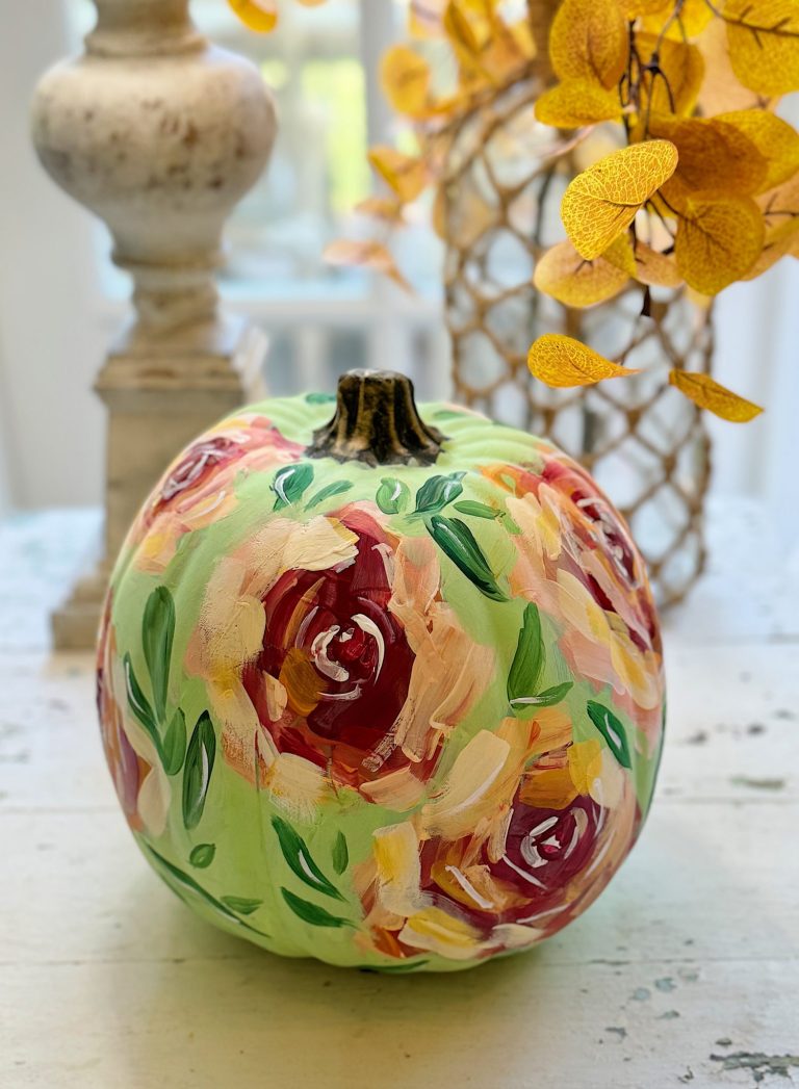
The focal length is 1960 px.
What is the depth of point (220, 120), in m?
0.996
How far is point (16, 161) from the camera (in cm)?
141.9
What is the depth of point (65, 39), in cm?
138.0
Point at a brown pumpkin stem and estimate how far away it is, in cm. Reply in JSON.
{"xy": [377, 422], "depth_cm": 77.6}
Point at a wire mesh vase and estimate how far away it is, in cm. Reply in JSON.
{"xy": [624, 330], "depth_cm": 112.1}
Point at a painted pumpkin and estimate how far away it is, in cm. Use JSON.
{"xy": [381, 681], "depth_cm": 72.1}
